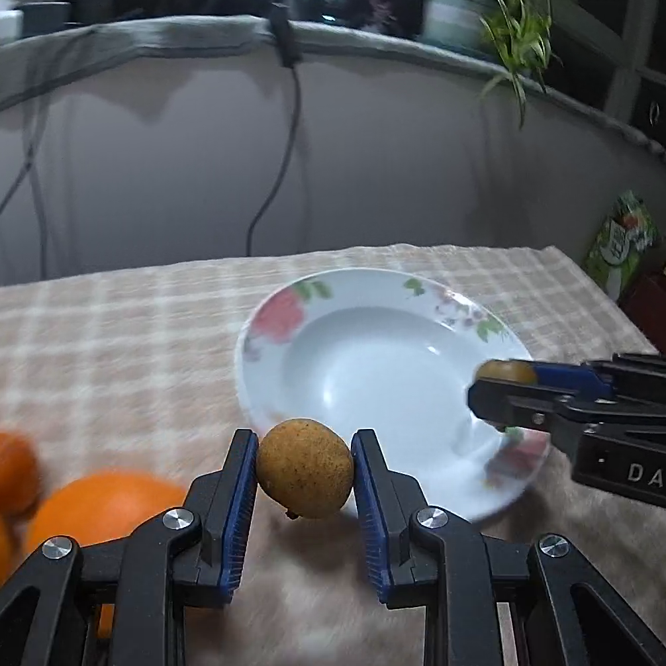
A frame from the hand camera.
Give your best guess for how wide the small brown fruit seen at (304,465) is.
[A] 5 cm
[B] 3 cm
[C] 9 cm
B
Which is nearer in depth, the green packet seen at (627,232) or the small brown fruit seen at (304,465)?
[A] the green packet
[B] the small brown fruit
B
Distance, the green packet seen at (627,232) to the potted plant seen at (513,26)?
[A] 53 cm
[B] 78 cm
A
